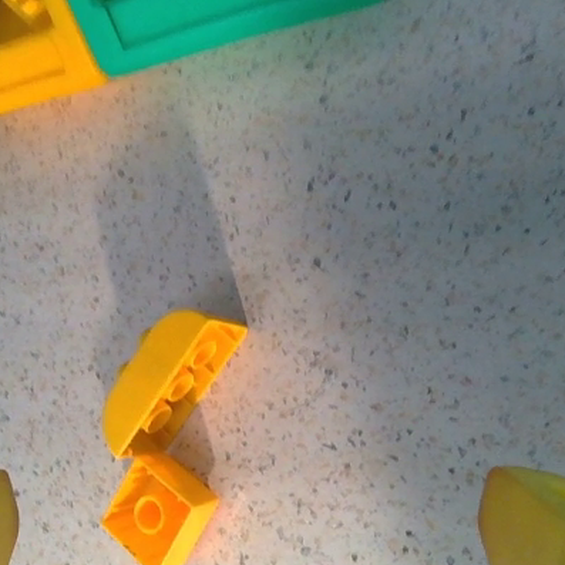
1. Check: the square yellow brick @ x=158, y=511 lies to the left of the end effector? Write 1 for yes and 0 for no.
1
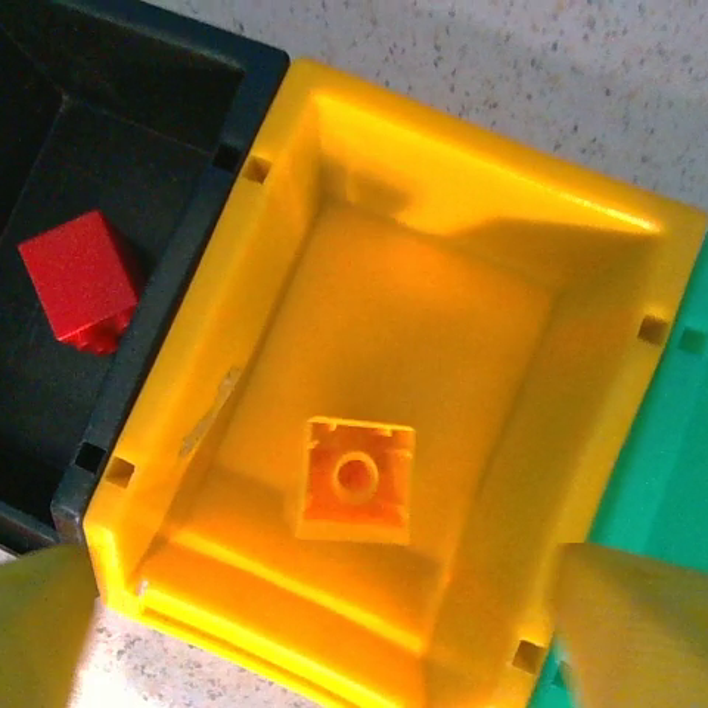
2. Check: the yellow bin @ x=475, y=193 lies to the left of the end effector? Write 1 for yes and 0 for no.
0
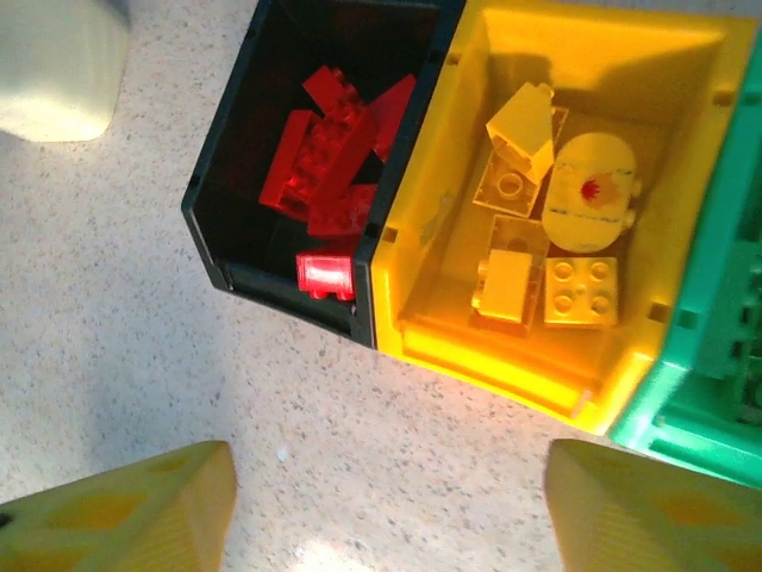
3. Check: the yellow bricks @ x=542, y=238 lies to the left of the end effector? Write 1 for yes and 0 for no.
0
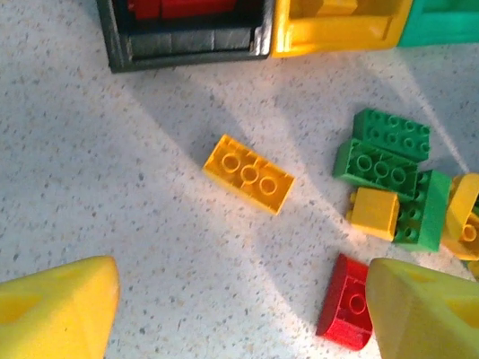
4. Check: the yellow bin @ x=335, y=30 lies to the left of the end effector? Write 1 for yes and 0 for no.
0
